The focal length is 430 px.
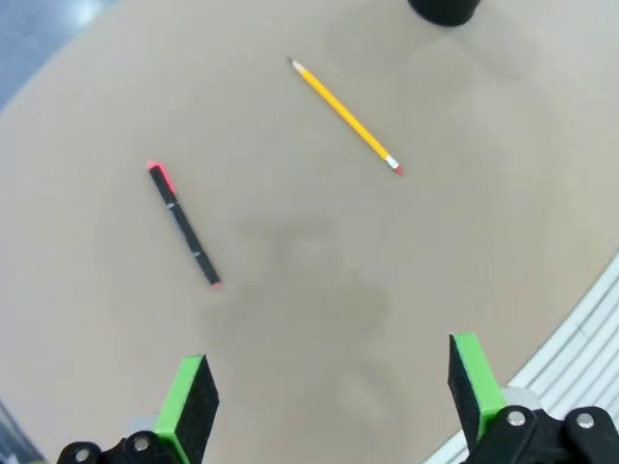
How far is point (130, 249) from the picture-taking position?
40.2cm

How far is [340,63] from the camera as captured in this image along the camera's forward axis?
0.42 metres

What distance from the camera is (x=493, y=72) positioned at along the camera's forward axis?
418mm

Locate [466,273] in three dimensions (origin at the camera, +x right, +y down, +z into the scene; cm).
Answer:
(15.4, 4.1, 40.4)

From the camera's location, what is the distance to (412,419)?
394mm

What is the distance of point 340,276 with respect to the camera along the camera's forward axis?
0.40m

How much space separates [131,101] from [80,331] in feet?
0.79

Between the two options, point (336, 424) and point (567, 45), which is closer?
point (336, 424)

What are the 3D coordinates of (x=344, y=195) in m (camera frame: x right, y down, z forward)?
(0.033, -0.035, 0.408)

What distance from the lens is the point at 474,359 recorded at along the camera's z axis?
4.73 inches

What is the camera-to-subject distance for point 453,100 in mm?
415

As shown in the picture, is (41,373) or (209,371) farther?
(41,373)

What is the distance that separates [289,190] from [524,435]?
0.34 metres

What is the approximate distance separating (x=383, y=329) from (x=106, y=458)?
0.34 metres

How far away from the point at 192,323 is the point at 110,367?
0.10 metres

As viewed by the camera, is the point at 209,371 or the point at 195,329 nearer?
the point at 209,371

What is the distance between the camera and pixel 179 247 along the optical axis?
0.40 m

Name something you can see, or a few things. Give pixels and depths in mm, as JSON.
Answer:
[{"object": "black pen", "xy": [184, 226], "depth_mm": 394}]
